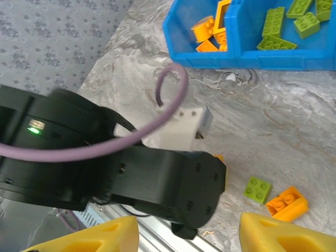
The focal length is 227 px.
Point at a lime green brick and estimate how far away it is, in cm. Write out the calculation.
Pixel: (257, 189)
Endpoints: (253, 200), (262, 179)
Apparent size = sqrt((262 - 253)^2 + (200 - 179)^2) = 23 px
Real size ≈ 3.3 cm
Depth = focal length * real size / apparent size = 227 * 3.3 / 23 = 32.6 cm
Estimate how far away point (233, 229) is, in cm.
34.5
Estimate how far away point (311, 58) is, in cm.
33.1
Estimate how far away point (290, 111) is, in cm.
36.9
